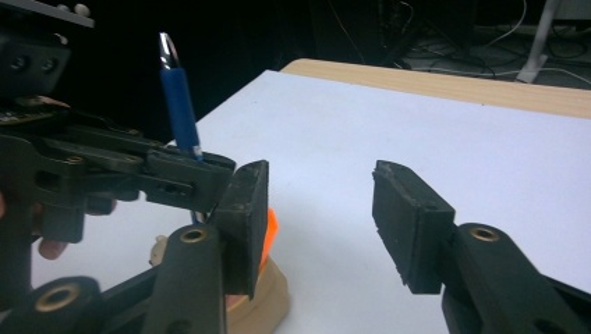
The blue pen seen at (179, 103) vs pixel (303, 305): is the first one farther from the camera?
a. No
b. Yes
a. No
